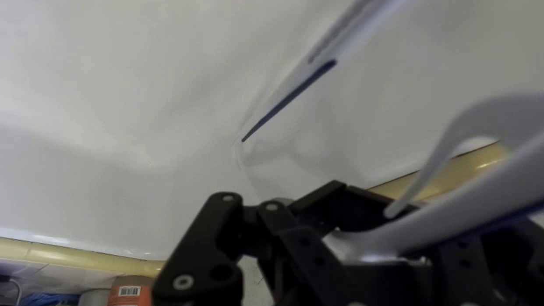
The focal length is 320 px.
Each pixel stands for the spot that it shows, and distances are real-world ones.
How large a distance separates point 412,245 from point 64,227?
50.8 centimetres

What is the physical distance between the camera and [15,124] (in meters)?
0.45

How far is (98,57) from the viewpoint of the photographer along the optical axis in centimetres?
37.5

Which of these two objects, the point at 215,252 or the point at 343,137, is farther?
the point at 343,137

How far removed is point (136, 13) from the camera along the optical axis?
332 millimetres

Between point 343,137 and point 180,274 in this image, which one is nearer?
point 180,274

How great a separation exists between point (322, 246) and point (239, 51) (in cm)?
32.2

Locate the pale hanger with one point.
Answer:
(483, 198)

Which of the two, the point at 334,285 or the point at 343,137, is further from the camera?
the point at 343,137

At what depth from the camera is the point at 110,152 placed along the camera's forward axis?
52.4cm

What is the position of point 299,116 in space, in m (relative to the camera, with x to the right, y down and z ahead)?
(0.034, -0.045, 0.398)

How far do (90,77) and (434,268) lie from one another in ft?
1.42

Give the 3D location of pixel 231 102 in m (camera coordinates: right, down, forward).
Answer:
(-0.056, -0.071, 0.449)

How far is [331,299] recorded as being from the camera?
7.2cm

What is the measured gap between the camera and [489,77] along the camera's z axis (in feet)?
0.86

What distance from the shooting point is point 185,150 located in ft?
1.76

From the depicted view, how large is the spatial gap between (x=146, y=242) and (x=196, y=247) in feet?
1.58

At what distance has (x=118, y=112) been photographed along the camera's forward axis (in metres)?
0.46
